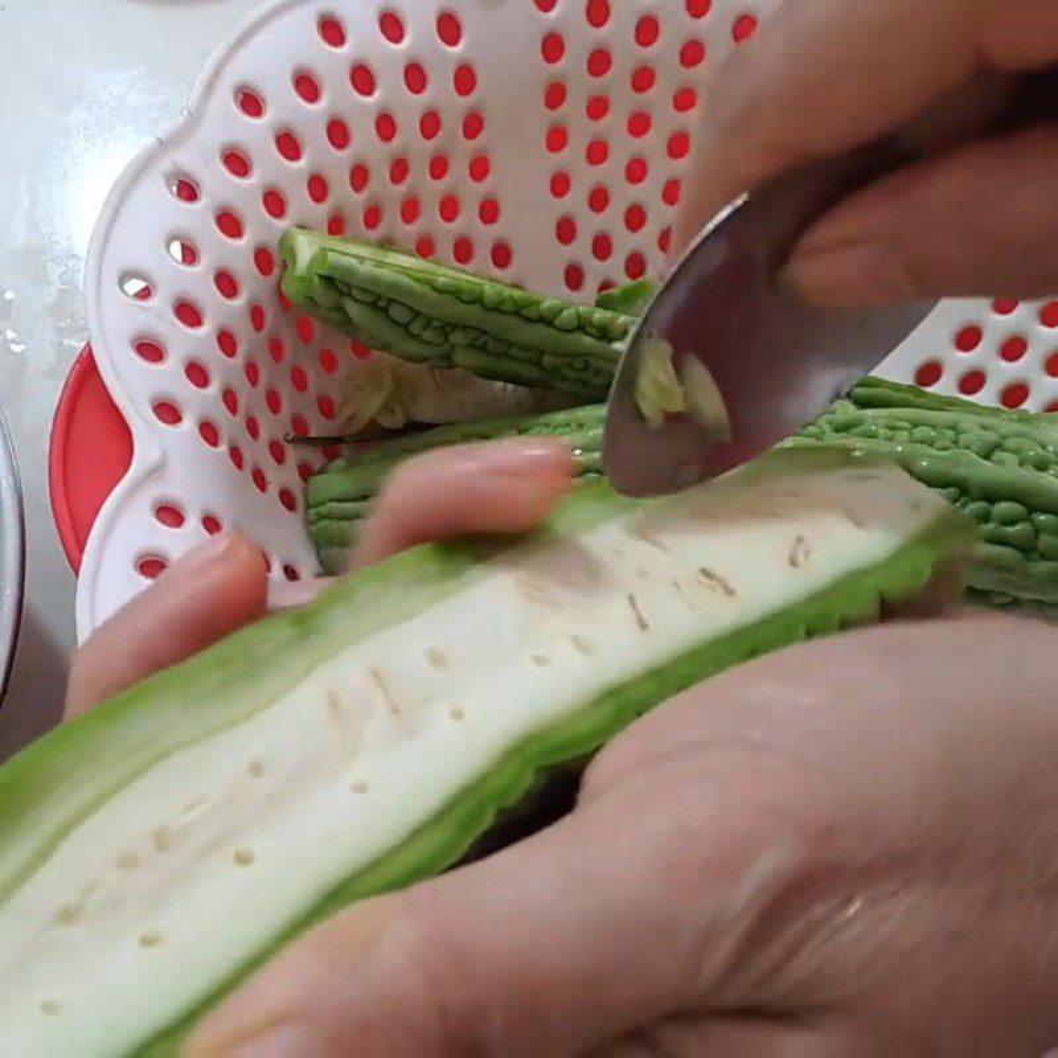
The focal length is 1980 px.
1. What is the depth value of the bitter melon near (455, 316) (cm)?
Somewhere near 56.7 centimeters.
